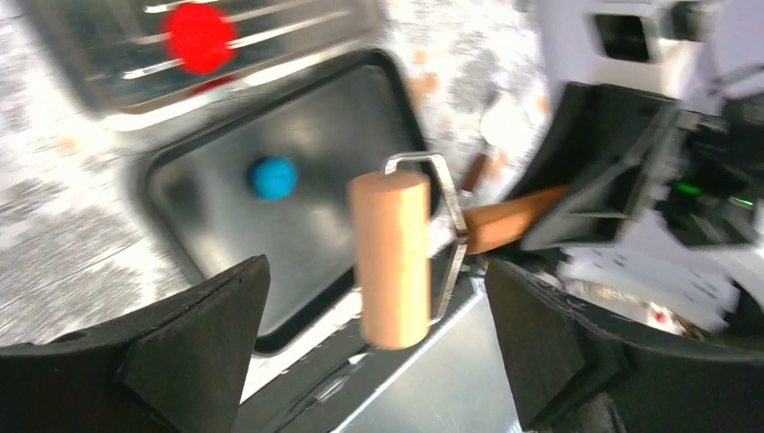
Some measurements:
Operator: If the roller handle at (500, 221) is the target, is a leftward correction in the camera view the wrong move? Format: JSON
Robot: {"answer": "yes"}
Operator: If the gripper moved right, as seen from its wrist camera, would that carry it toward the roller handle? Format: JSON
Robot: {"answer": "yes"}
